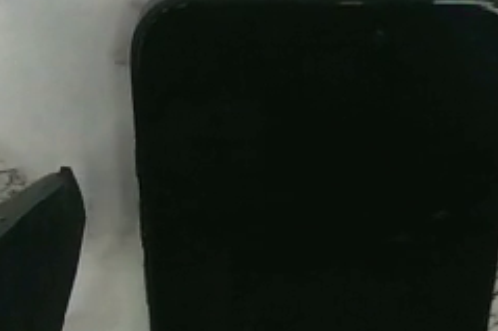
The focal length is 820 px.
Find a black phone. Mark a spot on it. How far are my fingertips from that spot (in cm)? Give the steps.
Where the fingertips would meet: pixel (303, 196), depth ≈ 14.9 cm
Black phone: pixel (328, 123), depth ≈ 15.2 cm
Ahead = object depth - fingertip depth = 15.2 - 14.9 = 0.3 cm
Right of the fingertips ≈ 0.4 cm
Down from the fingertips ≈ -1.3 cm
Straight-line distance = √(ahead² + right² + down²) = √(0.3² + 0.4² + (-1.3)²) = 1.4 cm
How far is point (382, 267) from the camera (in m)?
0.17
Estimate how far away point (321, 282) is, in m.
0.17
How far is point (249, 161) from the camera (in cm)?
15.3
